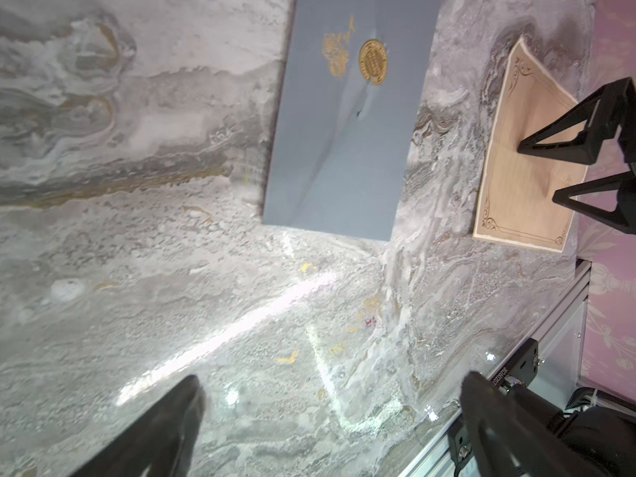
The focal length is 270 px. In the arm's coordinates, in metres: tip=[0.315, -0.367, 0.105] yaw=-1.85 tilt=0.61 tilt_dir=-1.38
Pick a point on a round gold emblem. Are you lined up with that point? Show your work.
Round gold emblem: at (372, 60)
Going straight down, the gripper lands at: (258, 294)
Offset right in the picture ≈ 0.084 m
Offset up in the picture ≈ 0.141 m
Picture right, in the arm's axes = (cos(yaw), sin(yaw)) = (cos(-1.85), sin(-1.85)) = (-0.276, -0.961)
Picture up, in the arm's axes = (-sin(yaw), cos(yaw)) = (0.961, -0.276)
Move = offset right · picture right + offset up · picture up = 0.084 · (-0.276, -0.961) + 0.141 · (0.961, -0.276) = (0.112, -0.120) m
Target = tip + move = (0.315, -0.367) + (0.112, -0.120) = (0.427, -0.487) m
Length of the move = √(0.112² + (-0.120)²) = 0.164 m
Lined up (within 0.02 m)? 0.164 ≥ 0.02, so no
